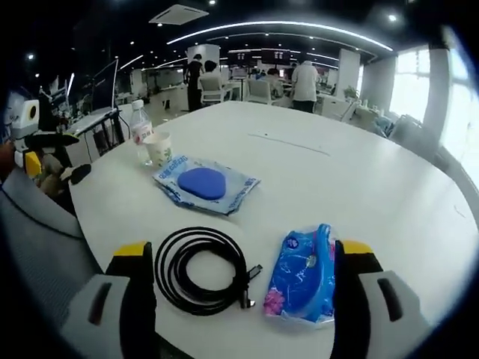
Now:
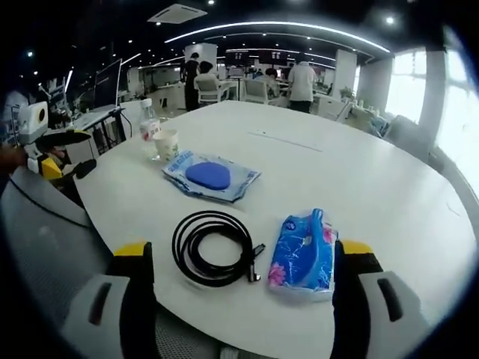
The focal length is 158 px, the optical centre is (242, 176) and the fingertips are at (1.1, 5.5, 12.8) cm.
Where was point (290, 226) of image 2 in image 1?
[292, 244]
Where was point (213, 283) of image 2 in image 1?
[202, 310]
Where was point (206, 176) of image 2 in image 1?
[200, 184]
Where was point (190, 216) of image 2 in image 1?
[176, 233]
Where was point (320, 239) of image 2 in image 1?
[326, 260]
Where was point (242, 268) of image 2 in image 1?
[235, 294]
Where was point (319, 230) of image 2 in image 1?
[326, 250]
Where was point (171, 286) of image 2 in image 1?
[159, 307]
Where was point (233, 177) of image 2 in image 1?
[228, 185]
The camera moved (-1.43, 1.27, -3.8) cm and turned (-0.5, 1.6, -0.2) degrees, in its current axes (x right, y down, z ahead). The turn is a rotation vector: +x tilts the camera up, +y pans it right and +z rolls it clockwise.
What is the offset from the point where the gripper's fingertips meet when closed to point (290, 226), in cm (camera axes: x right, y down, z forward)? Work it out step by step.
Same point in image 1: (292, 244)
Lens distortion: too large to triangulate
Depth by eye: about 24.1 cm
Right of the camera: about 7.9 cm
Down from the camera: about 8.3 cm
From the fingertips = (right, down, depth) - fingertips = (7.9, 8.3, 24.1) - (1.1, 5.5, 12.8) = (6.8, 2.8, 11.3) cm
Between the fingers? no
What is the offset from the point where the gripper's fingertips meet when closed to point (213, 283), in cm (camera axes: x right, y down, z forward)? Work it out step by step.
Same point in image 1: (202, 310)
Lens distortion: too large to triangulate
Depth by eye: about 15.1 cm
Right of the camera: about -3.3 cm
Down from the camera: about 12.4 cm
From the fingertips = (right, down, depth) - fingertips = (-3.3, 12.4, 15.1) - (1.1, 5.5, 12.8) = (-4.4, 6.9, 2.3) cm
Between the fingers? no
